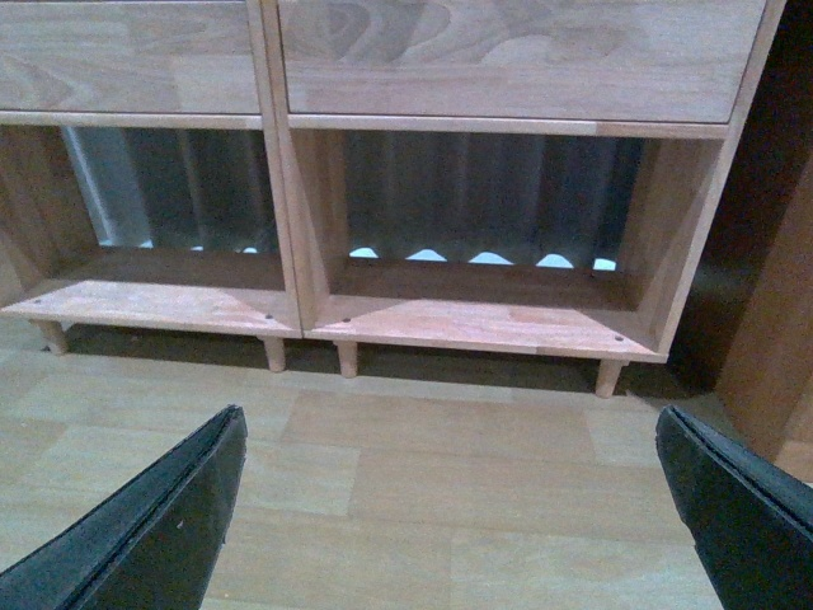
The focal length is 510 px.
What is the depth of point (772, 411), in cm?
72.3
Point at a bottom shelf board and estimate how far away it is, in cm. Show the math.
Pixel: (546, 311)
Edges: (328, 297), (638, 318)
Size in pixels = √((638 − 328)² + (318 − 297)²) = 311 px
True size ≈ 57.0 cm
Distance from the camera = focal length × true size / size in pixels = 510 × 57.0 / 311 = 93.5 cm
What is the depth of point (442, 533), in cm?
66.4
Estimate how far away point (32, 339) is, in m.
0.967
